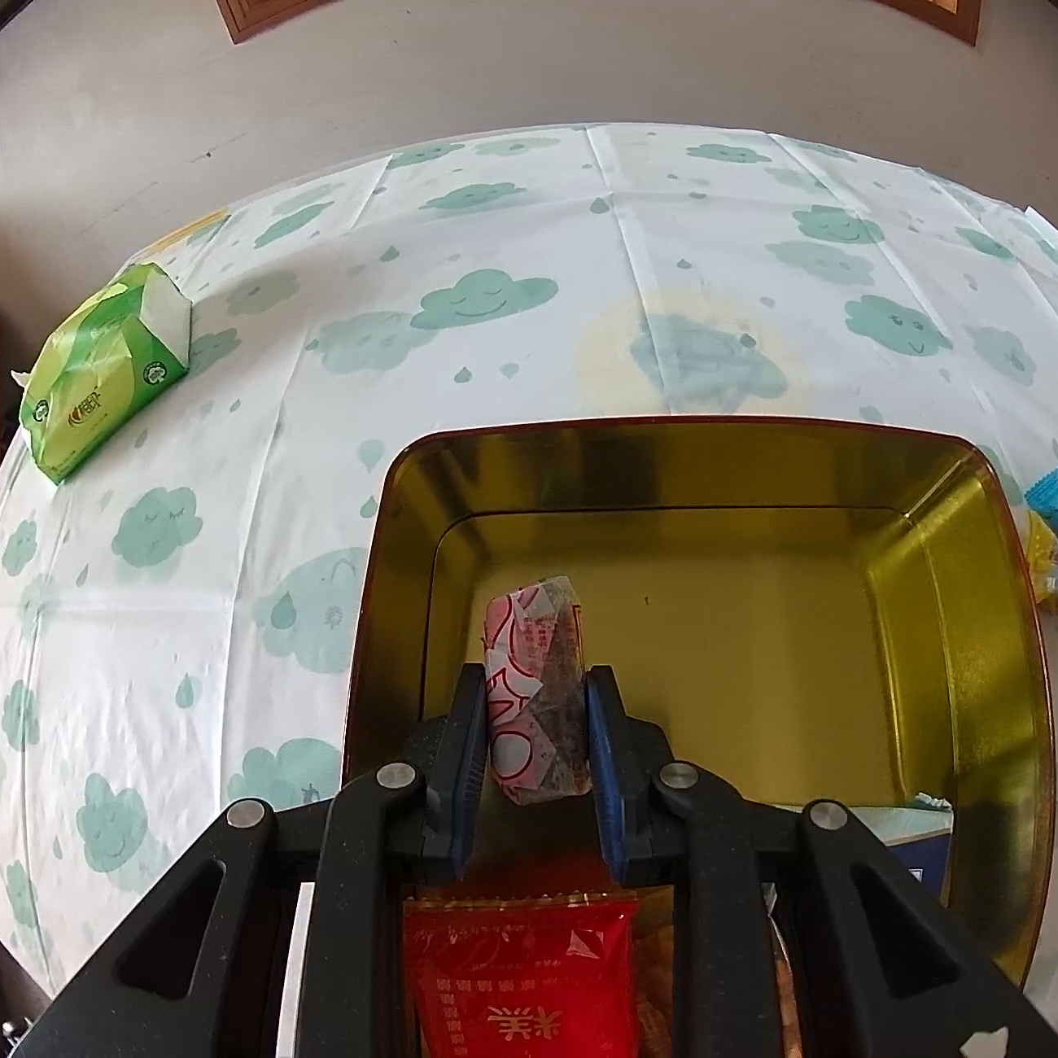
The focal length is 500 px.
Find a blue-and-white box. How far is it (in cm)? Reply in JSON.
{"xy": [915, 830], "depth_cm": 9.5}
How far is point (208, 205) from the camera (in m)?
0.774
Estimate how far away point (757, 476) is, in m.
0.137
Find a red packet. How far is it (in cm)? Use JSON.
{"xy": [521, 968], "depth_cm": 8.5}
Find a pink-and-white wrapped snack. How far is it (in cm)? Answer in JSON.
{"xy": [537, 692], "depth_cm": 10.1}
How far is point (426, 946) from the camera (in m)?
0.091
